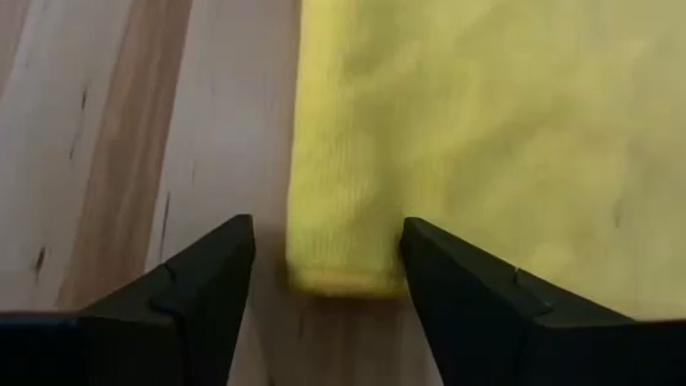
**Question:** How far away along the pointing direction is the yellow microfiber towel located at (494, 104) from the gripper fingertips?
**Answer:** 4.3 cm or so.

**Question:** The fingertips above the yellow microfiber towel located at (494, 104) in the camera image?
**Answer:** No.

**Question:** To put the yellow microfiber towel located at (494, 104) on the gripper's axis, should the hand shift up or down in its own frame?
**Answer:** Move up.

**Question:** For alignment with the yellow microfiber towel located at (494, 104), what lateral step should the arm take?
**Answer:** It comes to 5.9 cm to the right.

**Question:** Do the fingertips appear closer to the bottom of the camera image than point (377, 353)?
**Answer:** No.

